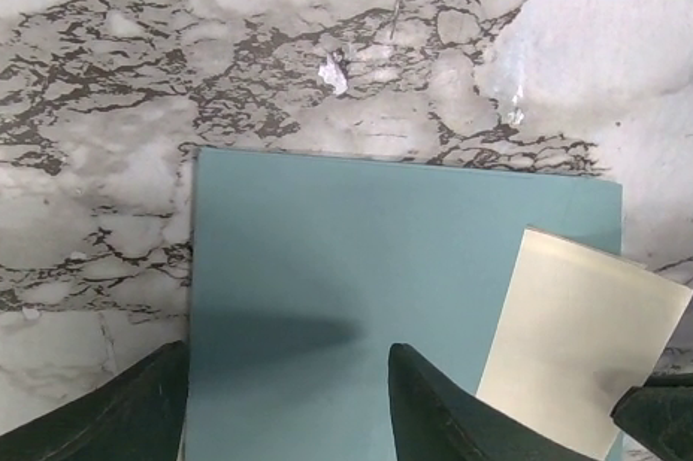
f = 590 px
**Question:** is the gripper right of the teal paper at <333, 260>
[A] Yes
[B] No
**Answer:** B

